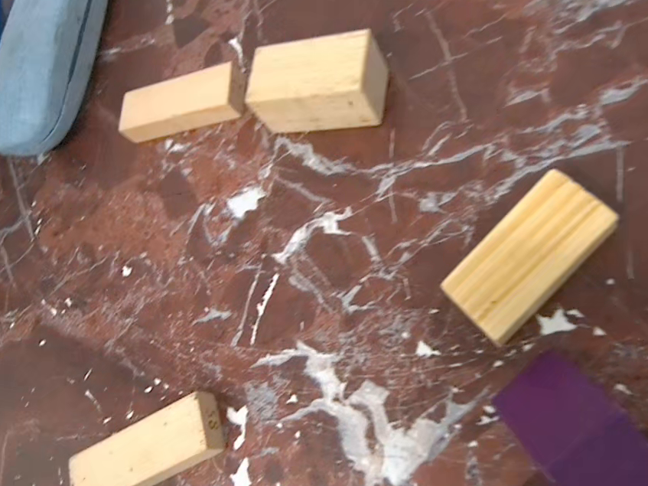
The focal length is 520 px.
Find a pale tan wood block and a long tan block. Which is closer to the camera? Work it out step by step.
Pale tan wood block: pixel (315, 87), depth ≈ 23.3 cm
Long tan block: pixel (560, 221), depth ≈ 18.9 cm
Comparison: 18.9 < 23.3
Closer to the camera: long tan block
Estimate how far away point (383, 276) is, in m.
0.225
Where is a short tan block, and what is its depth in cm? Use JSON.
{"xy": [198, 99], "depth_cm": 28.2}
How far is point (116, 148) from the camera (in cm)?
31.9
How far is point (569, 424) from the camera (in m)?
0.159
